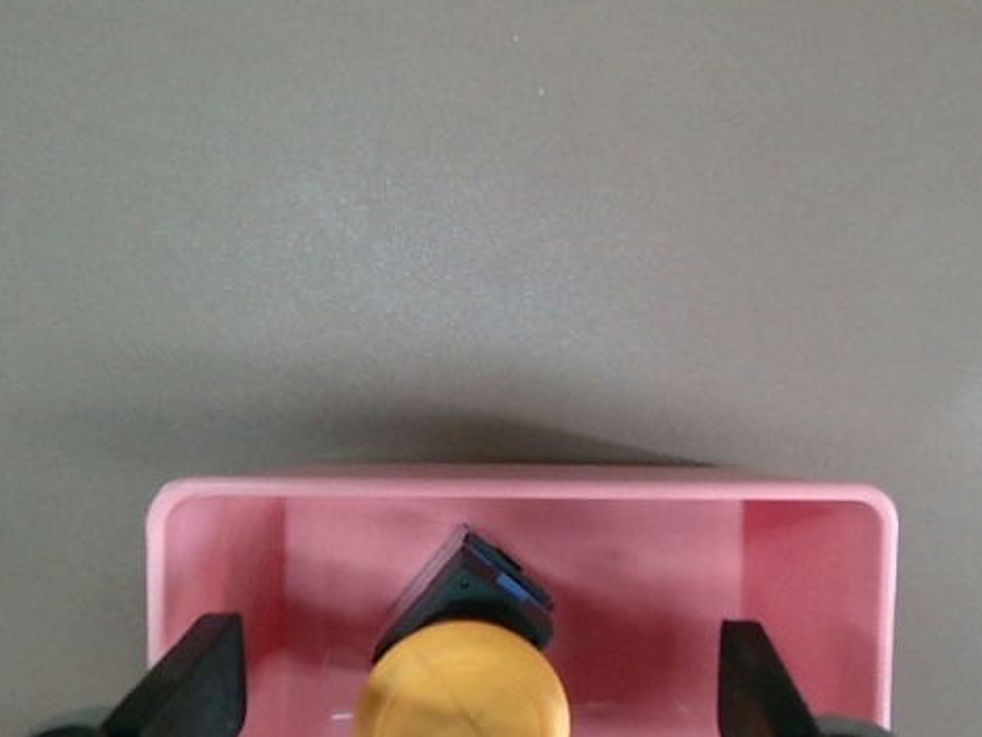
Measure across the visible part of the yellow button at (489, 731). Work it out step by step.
Actual size ~ 3.8 cm
Endpoints: (354, 731), (569, 731)
Size in the image = 569 - 354 = 215 px
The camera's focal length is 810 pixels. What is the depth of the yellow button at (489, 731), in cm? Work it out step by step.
Depth = focal length * actual size / size in the image = 810 * 3.8 / 215 = 14.3 cm
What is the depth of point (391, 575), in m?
0.220
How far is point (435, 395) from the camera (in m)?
0.223
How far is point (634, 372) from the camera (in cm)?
22.8
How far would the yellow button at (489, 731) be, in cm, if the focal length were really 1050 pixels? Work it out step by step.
Depth = focal length * actual size / size in the image = 1050 * 3.8 / 215 = 18.6 cm
